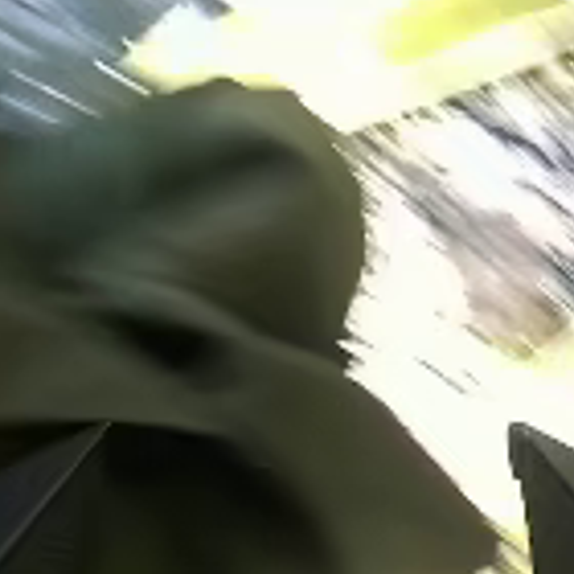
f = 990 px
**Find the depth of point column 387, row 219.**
About 0.357 m from the camera.

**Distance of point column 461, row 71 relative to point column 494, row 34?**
That's roughly 0.019 m.

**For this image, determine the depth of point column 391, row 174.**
Looks like 0.358 m.

